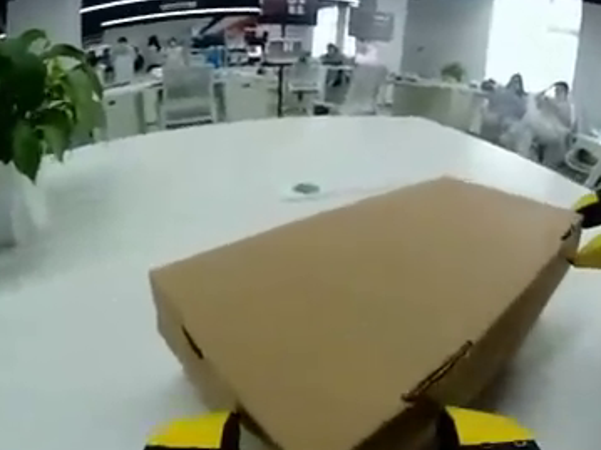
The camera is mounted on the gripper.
| the shoe box at column 364, row 303 depth (from camera) | 14.5 cm |
| the spot at pixel column 541, row 32 camera distance | 373.1 cm |
| camera range to the spot at pixel column 558, row 360 | 22.9 cm |
| the spot at pixel column 573, row 435 ↔ the spot at pixel column 558, row 360 distance | 8.1 cm |
| distance from camera to the spot at pixel column 201, row 89 | 283.7 cm |
| the spot at pixel column 598, row 109/the spot at pixel column 573, row 435 closer to camera | The spot at pixel column 573, row 435 |
